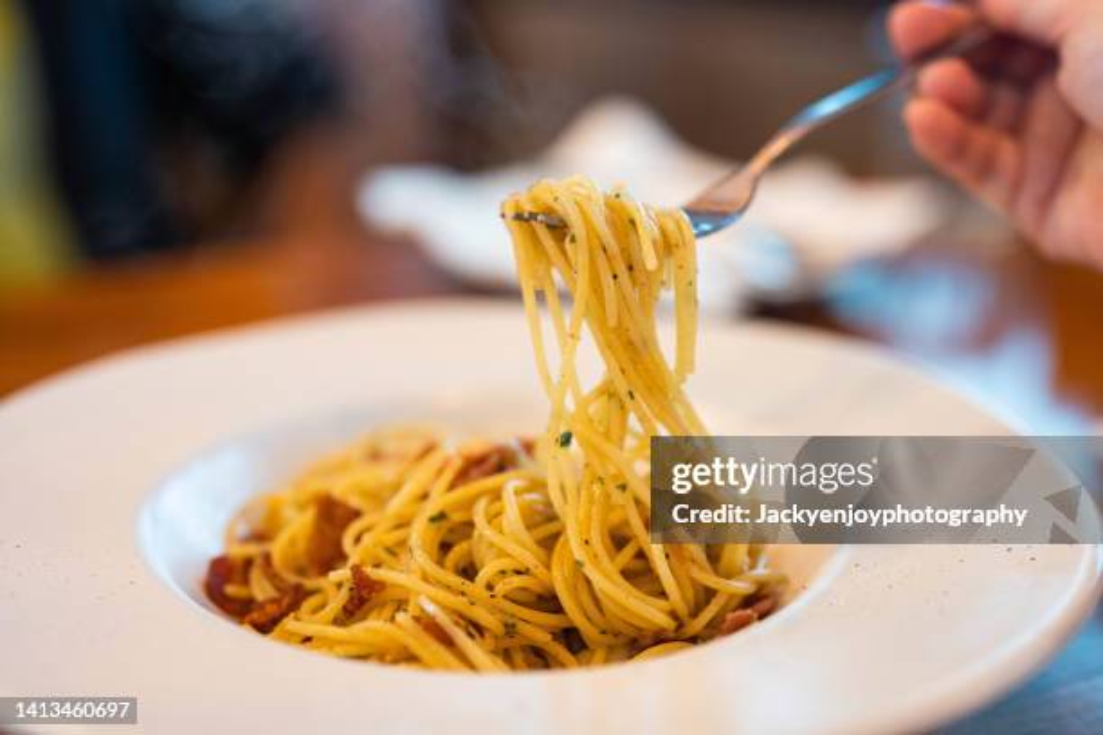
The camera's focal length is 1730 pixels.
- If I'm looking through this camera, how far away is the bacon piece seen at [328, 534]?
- 478mm
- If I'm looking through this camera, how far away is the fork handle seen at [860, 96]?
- 500mm
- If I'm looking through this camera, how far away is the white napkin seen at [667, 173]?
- 753mm
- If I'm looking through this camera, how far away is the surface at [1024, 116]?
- 551mm
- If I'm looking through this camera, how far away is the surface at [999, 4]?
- 507mm
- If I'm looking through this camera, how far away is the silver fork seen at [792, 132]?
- 501mm
